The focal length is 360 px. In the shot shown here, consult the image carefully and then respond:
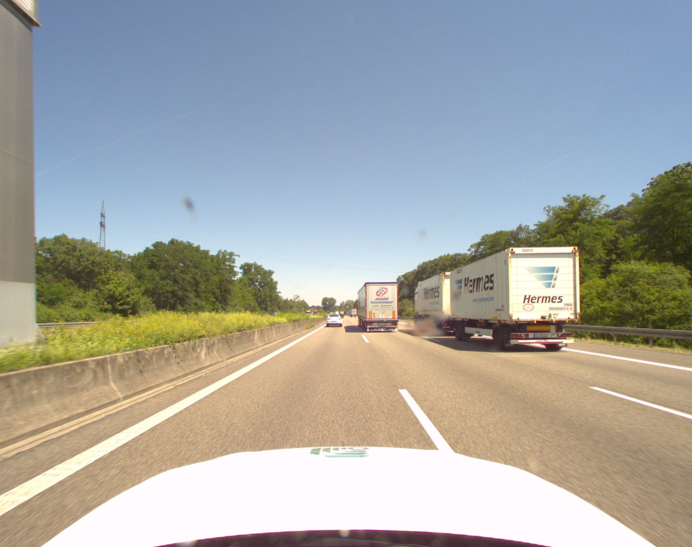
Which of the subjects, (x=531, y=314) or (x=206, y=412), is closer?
(x=206, y=412)

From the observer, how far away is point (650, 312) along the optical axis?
19723mm

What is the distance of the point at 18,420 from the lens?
4.31m

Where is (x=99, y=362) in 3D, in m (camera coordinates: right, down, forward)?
(-4.29, 1.52, 6.01)

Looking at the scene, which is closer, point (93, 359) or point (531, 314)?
point (93, 359)

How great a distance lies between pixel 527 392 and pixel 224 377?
22.1 feet

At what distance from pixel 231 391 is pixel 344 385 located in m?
2.29

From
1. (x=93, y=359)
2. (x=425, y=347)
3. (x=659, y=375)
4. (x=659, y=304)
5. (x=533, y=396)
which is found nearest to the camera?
(x=93, y=359)

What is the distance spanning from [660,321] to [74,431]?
23.7 meters

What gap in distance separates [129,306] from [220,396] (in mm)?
46115

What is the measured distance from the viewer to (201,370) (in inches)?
382

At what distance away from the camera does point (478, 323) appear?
18.3 meters

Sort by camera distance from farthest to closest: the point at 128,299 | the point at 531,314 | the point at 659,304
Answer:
the point at 128,299 > the point at 659,304 > the point at 531,314

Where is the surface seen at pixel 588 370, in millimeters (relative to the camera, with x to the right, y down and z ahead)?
(6073, 2425, 9111)

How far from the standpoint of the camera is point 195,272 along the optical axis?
58958 millimetres

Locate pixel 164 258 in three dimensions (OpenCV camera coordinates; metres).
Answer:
(-29.80, -2.35, 58.67)

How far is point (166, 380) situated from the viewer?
776 centimetres

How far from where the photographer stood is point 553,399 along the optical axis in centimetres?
615

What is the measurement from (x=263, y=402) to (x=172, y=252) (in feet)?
193

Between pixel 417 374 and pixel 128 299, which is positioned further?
pixel 128 299

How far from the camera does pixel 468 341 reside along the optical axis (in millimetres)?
18043

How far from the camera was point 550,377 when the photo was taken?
8.18 m

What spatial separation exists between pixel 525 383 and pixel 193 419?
6515 mm
